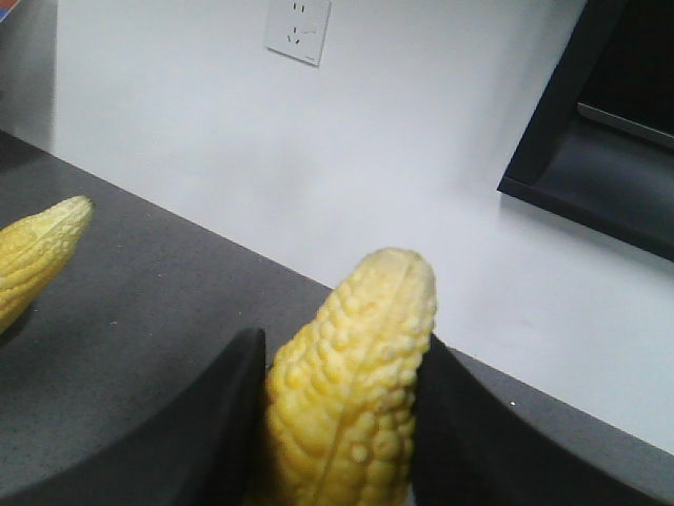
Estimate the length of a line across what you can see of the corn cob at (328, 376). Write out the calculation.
Actual span ≈ 3.0 cm
Edge pixels: (271, 368), (413, 390)
Span in the image = √((413 - 271)² + (390 - 368)²) = 144 px
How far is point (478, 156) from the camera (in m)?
0.71
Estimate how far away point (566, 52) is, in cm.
56.1
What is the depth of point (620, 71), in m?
0.56
